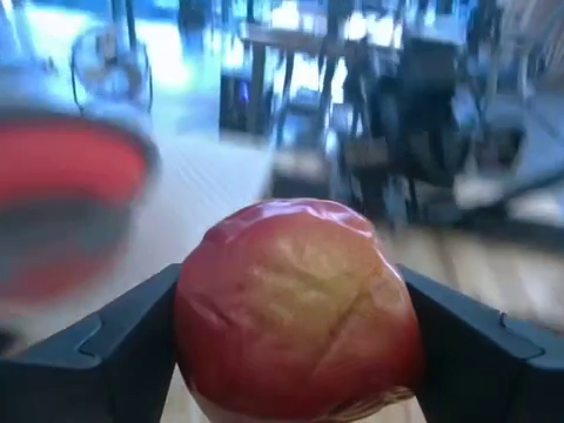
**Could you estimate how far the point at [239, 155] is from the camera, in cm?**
About 45.0 centimeters

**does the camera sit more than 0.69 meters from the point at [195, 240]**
No

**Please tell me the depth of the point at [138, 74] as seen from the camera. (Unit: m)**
About 2.798 meters

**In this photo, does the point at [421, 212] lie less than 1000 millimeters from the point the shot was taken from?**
Yes

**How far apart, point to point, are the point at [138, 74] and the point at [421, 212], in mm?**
About 2740 millimeters

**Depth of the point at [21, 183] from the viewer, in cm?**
About 30.4 centimeters

